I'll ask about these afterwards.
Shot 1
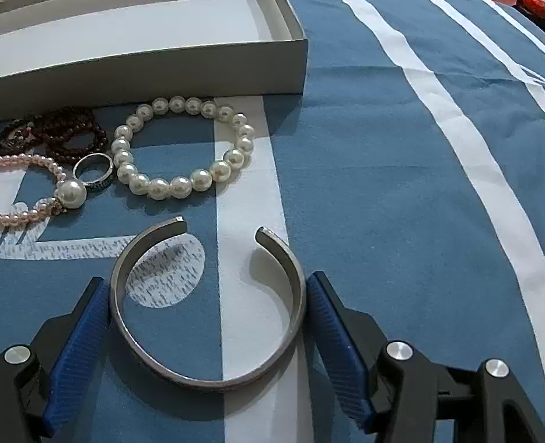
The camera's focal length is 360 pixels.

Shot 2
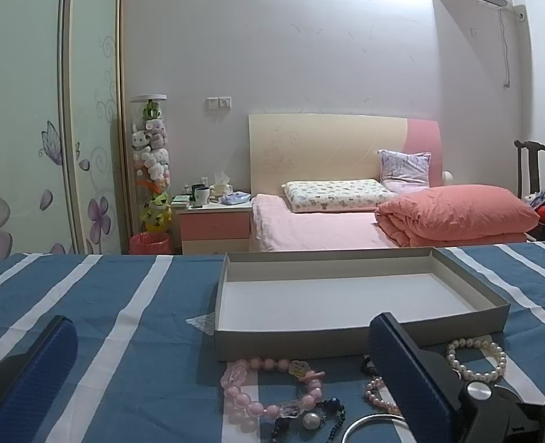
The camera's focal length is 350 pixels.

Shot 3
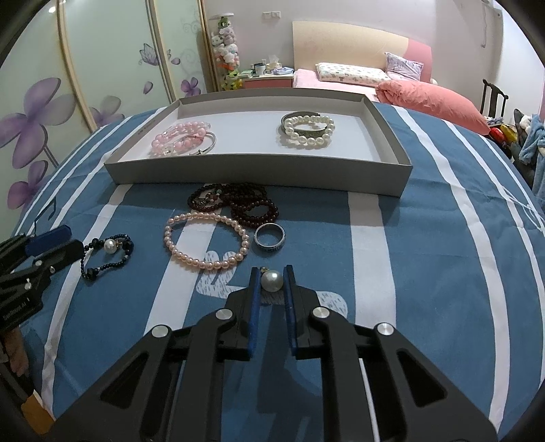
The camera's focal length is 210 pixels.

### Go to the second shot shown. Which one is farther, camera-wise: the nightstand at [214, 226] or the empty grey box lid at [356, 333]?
The nightstand.

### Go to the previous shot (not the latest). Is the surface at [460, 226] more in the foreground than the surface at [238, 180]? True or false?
True.

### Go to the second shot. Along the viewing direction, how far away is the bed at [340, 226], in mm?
1760 mm.

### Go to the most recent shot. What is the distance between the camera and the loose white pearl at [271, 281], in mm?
117 mm.

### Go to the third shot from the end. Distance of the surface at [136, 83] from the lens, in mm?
173 mm.

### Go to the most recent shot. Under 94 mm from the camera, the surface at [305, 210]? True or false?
False.

